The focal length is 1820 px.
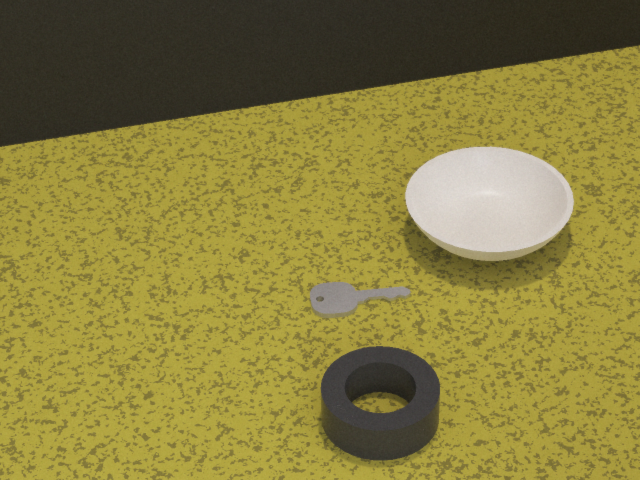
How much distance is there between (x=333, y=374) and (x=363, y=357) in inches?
0.69

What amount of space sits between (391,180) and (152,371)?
0.600 feet

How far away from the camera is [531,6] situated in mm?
1013

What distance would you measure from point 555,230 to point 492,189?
6.1 centimetres

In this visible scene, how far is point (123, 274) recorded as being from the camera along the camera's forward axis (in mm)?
903

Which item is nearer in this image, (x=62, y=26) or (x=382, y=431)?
(x=382, y=431)

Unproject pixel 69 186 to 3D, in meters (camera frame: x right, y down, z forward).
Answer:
(-0.132, -0.028, 0.958)

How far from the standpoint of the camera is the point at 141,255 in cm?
91.4

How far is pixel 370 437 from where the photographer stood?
2.613ft

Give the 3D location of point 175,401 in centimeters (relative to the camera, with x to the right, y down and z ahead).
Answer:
(-6.6, 7.4, 83.5)

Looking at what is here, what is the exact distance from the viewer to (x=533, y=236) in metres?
0.91

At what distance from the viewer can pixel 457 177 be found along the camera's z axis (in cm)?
94.0

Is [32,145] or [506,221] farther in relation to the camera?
[32,145]

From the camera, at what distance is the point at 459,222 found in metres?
0.92

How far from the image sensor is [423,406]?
2.637ft

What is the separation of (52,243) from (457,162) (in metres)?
0.21

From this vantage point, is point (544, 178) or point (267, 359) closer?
point (267, 359)
